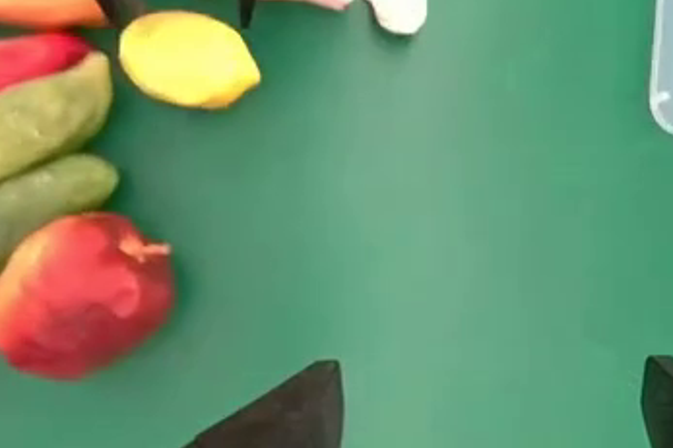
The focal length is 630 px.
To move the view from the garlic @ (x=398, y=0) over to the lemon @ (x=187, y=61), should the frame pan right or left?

left

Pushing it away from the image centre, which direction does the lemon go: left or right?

left

